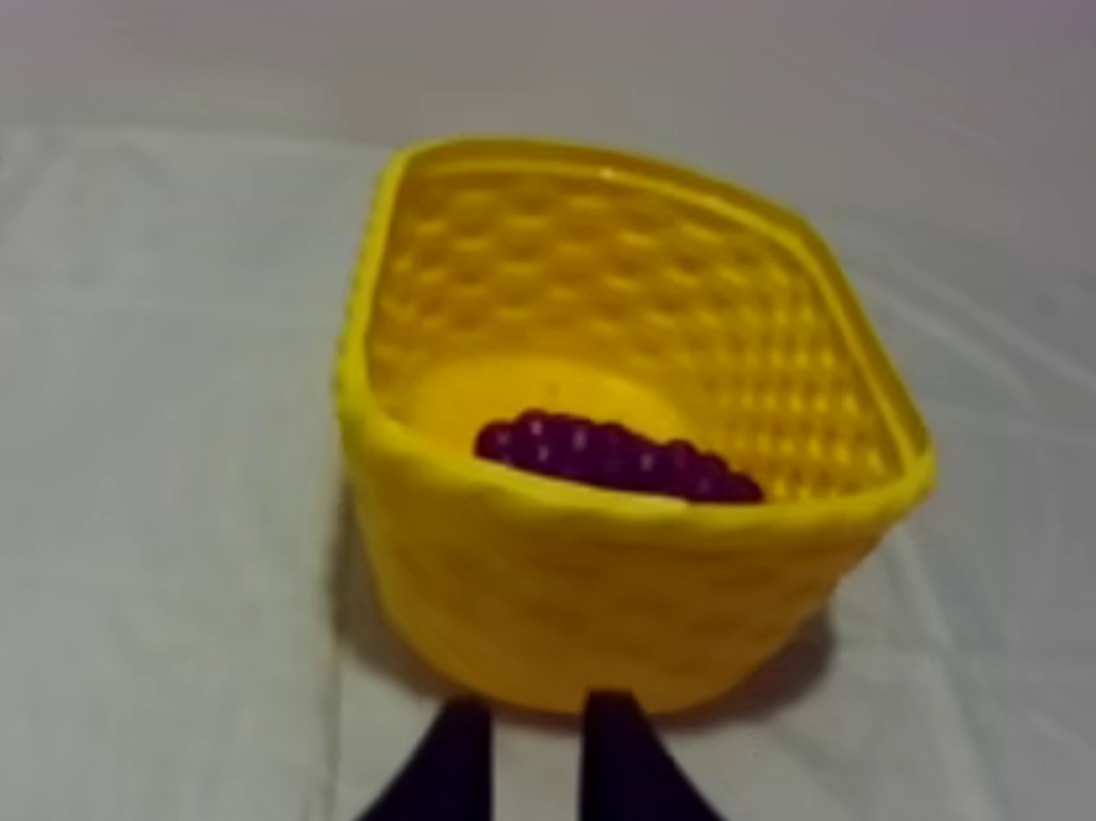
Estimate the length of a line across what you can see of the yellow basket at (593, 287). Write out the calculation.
Actual span: about 15.8 cm
Edges: (340, 378), (913, 505)
Span in the image = sqrt((913 - 340)^2 + (505 - 378)^2) = 587 px
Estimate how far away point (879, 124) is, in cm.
61.6
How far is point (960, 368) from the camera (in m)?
0.54
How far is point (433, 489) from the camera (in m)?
0.24
